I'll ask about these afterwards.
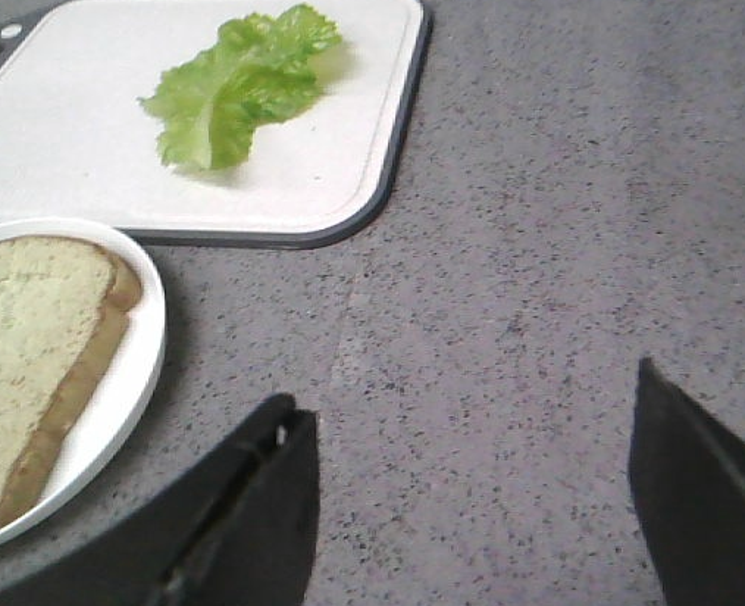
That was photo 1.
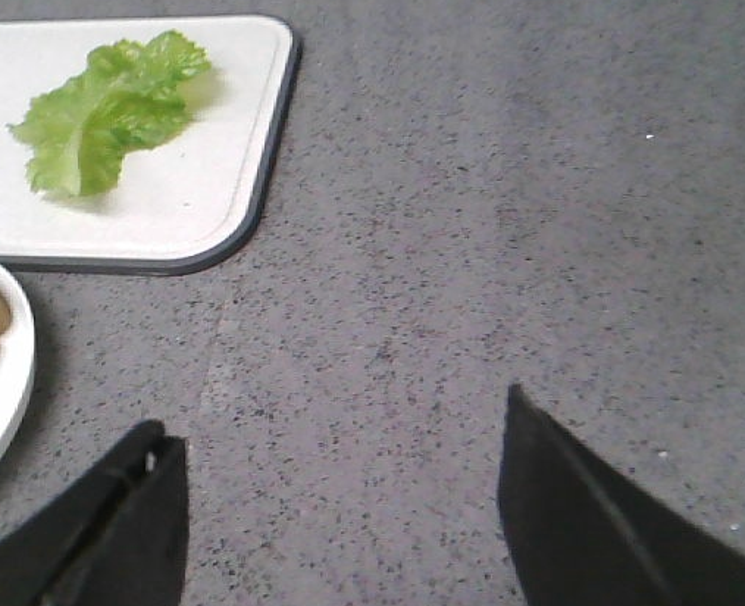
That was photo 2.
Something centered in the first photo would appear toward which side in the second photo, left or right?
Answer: Left
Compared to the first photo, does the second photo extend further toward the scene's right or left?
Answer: Right
